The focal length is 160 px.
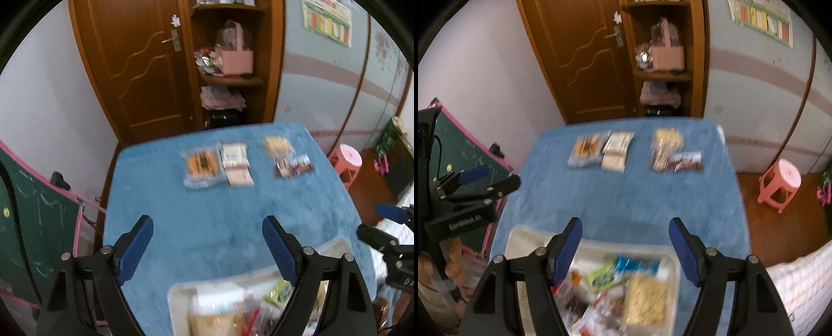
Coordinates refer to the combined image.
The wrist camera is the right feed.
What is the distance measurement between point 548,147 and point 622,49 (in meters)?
1.050

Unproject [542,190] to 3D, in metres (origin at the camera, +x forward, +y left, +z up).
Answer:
(0.406, 0.236, -0.034)

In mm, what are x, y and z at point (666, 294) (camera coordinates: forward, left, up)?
(199, -66, -190)

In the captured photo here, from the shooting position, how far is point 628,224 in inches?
12.34

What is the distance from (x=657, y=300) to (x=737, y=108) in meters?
0.912

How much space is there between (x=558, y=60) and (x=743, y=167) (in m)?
1.824

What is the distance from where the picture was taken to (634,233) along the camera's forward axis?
0.299 m

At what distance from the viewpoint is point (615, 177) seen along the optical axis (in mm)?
388

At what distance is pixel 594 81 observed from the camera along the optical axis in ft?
4.044

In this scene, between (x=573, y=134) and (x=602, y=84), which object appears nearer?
(x=573, y=134)

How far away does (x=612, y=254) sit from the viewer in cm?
24.0

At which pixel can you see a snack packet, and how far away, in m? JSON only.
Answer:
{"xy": [645, 300], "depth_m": 0.184}

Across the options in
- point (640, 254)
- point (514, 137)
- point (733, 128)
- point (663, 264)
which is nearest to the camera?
point (640, 254)

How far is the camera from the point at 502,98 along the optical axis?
787mm

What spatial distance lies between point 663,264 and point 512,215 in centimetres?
41.9

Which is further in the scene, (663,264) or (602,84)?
(602,84)

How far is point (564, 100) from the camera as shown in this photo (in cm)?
142.7

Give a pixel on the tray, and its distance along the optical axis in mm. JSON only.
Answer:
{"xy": [673, 261], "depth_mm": 195}

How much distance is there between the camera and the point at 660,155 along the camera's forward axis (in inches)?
14.45
